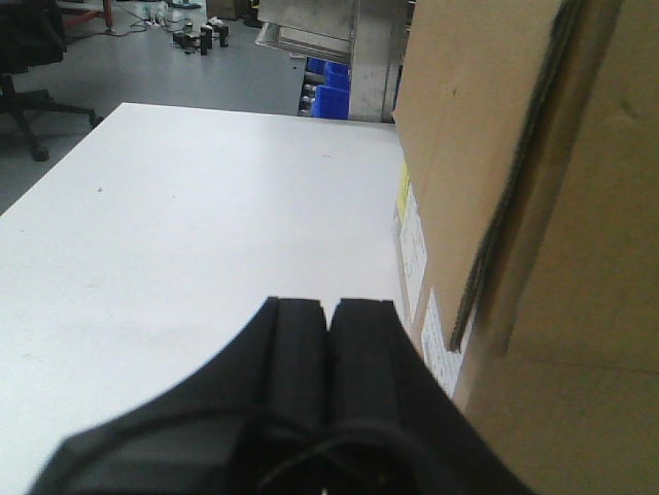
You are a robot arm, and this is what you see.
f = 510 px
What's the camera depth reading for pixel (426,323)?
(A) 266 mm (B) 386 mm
(A) 266 mm
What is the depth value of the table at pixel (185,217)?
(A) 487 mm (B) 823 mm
(A) 487 mm
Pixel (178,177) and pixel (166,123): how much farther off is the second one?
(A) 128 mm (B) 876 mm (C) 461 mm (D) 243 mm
(A) 128 mm
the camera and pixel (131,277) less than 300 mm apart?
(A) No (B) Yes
(A) No
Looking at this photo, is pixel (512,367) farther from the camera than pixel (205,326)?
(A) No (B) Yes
(A) No
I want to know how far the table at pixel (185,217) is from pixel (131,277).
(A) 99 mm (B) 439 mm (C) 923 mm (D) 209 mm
(A) 99 mm
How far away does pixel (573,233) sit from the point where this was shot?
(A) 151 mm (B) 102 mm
(A) 151 mm
